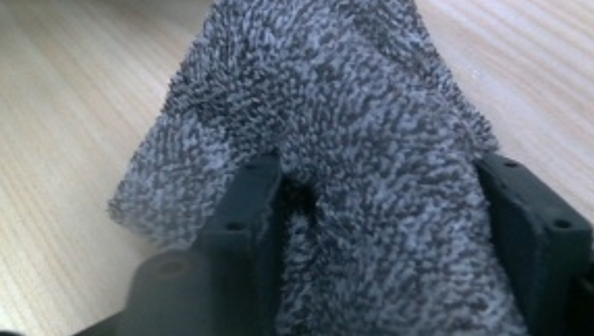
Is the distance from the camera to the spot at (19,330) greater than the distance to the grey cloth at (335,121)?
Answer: Yes
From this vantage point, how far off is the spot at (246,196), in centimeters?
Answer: Looks like 8.2 cm.
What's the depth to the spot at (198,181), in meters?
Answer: 0.096 m or so.
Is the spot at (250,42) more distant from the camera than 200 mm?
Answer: No
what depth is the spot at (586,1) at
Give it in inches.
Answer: Roughly 5.3 in from the viewpoint.
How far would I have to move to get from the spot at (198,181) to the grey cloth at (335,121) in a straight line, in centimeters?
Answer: It's about 3.2 cm.
